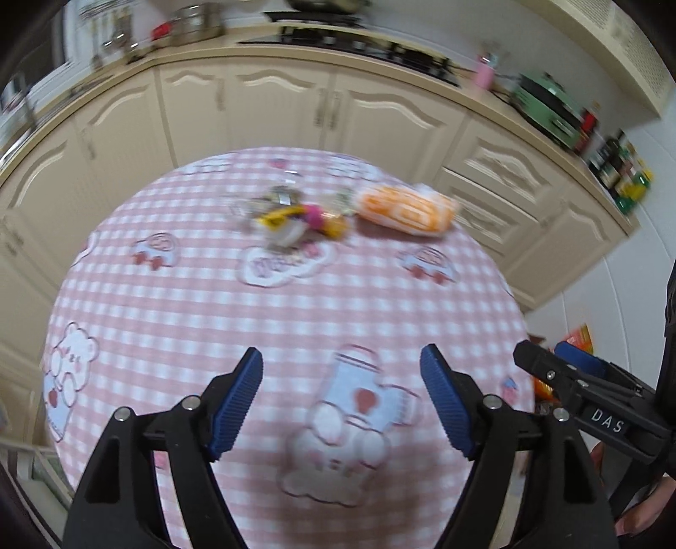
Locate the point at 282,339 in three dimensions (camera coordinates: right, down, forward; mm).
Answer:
(-48, 46, 207)

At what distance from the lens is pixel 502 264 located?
946 mm

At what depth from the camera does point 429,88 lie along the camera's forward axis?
1.726ft

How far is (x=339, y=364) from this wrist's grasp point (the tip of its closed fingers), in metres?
0.080

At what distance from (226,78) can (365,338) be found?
3.160ft

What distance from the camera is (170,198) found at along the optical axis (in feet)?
0.862

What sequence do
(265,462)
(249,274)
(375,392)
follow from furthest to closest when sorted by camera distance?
(249,274)
(375,392)
(265,462)

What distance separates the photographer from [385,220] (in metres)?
0.258

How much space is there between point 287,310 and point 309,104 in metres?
0.748

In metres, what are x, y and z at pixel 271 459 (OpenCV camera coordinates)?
(-0.051, 0.131, 0.156)

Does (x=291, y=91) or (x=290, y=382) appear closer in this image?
(x=290, y=382)

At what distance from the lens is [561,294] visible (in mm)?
900

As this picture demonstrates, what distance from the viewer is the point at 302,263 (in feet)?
0.809

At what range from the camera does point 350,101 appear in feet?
2.105

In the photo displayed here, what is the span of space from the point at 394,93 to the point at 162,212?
66.5 cm

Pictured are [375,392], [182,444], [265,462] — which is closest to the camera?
[182,444]

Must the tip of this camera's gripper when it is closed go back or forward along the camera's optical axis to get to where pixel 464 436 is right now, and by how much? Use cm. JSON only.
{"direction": "back", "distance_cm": 6.4}

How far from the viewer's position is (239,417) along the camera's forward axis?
0.083 metres

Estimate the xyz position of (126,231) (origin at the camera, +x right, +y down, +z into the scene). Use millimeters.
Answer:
(-258, -62, 230)

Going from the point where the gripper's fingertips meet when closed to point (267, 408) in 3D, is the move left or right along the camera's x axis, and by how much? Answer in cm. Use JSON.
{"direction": "left", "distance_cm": 5.5}

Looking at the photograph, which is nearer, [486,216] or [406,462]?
[406,462]

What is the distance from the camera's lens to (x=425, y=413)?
0.191 metres

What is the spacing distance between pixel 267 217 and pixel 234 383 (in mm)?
168

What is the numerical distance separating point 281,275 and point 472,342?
0.652 feet

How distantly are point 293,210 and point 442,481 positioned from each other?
278 millimetres

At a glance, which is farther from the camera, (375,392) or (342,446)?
(375,392)

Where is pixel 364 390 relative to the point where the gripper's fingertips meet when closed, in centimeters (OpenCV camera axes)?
(1.9, 5.2, 6.5)
